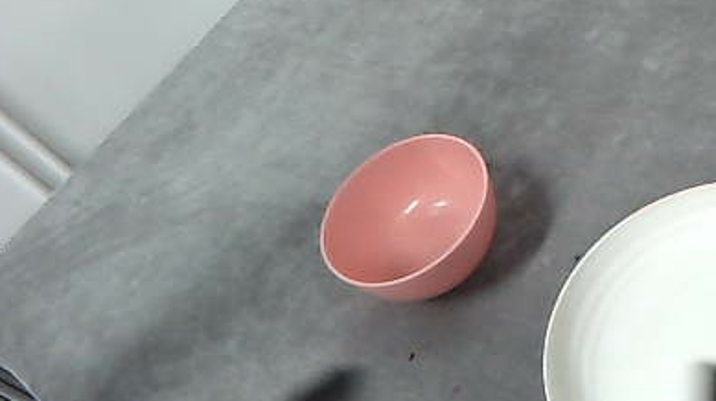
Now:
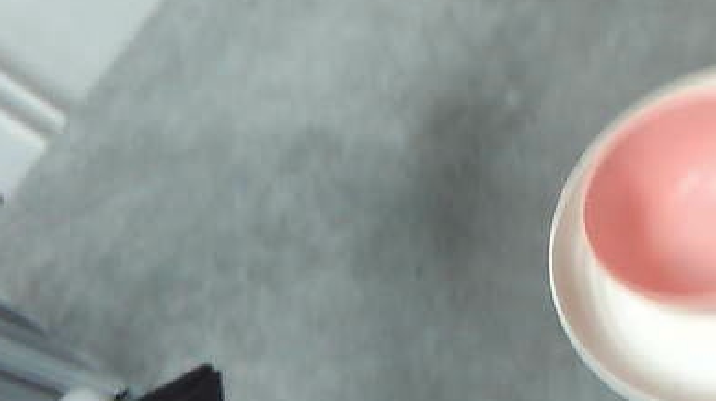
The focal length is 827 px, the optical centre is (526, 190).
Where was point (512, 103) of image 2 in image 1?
[516, 196]
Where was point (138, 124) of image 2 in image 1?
[144, 183]
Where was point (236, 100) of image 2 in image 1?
[243, 168]
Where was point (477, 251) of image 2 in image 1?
[470, 339]
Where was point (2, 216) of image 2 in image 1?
out of view
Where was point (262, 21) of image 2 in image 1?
[276, 92]
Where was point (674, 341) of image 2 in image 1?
out of view
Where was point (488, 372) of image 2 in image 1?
out of view
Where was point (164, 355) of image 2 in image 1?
out of view
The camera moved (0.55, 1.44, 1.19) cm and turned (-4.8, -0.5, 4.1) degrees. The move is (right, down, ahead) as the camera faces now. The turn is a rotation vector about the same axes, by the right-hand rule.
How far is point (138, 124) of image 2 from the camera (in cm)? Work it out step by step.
In image 1: (144, 183)
Lens distortion: small
With the camera's turn undone = (144, 183) rotated by (4.8, 0.5, -4.1) degrees = (150, 141)
Parallax in y = 141 - 124 = 17 px
Pixels from centre = 141 - 190 = -49 px
Depth = (focal length * move down - pixels from centre * move ahead) / parallax = (827 * 1.44 - (-49) * 1.19) / 17 = (1190.88 - (-58.31)) / 17 = 1249.19 / 17 = 73.5 cm
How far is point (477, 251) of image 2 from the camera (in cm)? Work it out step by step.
In image 1: (470, 339)
Lens distortion: small
With the camera's turn undone = (470, 339) rotated by (4.8, 0.5, -4.1) degrees = (486, 272)
Parallax in y = 272 - 251 = 21 px
Pixels from centre = 272 - 190 = 82 px
Depth = (focal length * move down - pixels from centre * move ahead) / parallax = (827 * 1.44 - 82 * 1.19) / 21 = (1190.88 - 97.58) / 21 = 1093.3 / 21 = 52.1 cm
